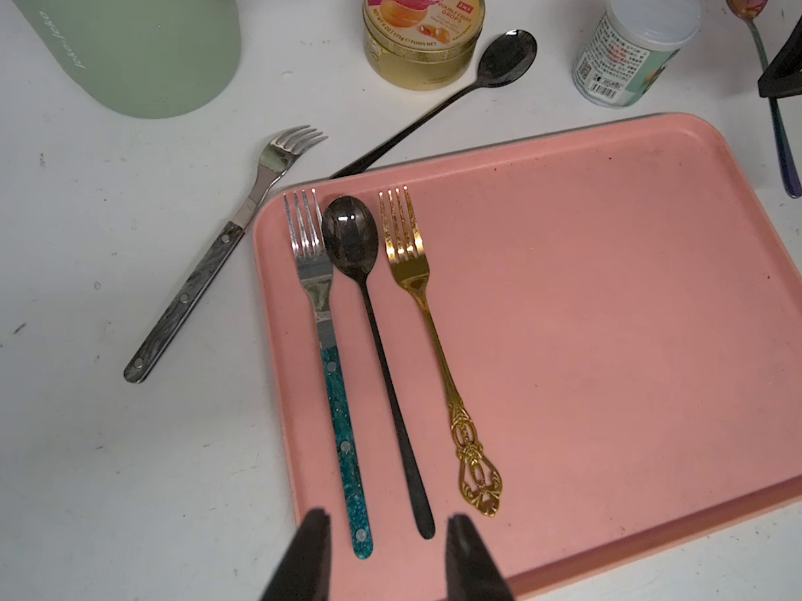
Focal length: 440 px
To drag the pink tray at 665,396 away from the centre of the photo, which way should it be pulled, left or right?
Right
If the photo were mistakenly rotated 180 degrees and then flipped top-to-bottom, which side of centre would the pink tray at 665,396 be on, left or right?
Left
